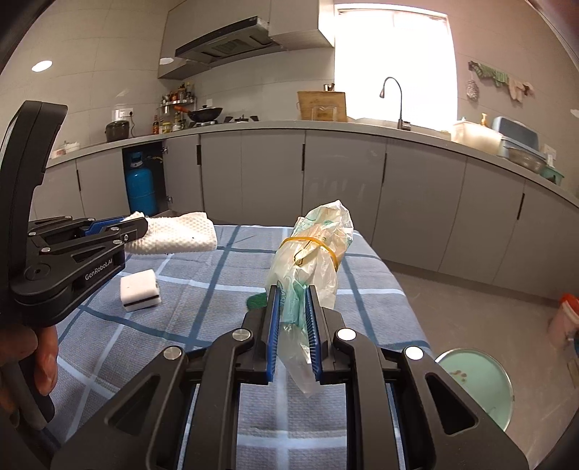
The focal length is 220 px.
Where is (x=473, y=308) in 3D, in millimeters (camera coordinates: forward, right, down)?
(861, 997, 384)

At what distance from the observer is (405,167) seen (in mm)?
944

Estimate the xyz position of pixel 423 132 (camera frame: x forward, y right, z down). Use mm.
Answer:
(1248, 939, -741)

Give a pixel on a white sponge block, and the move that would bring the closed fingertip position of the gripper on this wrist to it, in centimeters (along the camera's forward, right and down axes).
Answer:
[141, 289], offset (11.6, -19.9, 3.3)

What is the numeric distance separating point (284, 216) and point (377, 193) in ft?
1.858

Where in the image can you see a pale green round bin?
[478,383]

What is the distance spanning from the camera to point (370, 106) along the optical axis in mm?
1337

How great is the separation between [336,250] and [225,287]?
0.212 m

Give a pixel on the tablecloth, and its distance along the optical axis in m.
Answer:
(203,289), 0.305 m

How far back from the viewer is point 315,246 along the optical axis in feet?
0.473

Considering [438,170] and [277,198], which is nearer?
[438,170]

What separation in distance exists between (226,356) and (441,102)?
5.861 feet

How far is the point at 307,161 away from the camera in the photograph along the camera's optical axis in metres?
1.157

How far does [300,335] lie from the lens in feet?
0.400

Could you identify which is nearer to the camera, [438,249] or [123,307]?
[123,307]

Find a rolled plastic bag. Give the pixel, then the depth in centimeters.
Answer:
(315,253), 14.2 centimeters

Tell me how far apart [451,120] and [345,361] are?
175.3 centimetres

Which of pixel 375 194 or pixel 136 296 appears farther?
pixel 375 194

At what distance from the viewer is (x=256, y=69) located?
61.14 inches

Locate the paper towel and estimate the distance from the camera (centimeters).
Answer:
[177,235], 19.1 centimeters

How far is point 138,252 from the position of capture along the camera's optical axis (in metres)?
0.173

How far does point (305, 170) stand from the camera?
118.2 centimetres
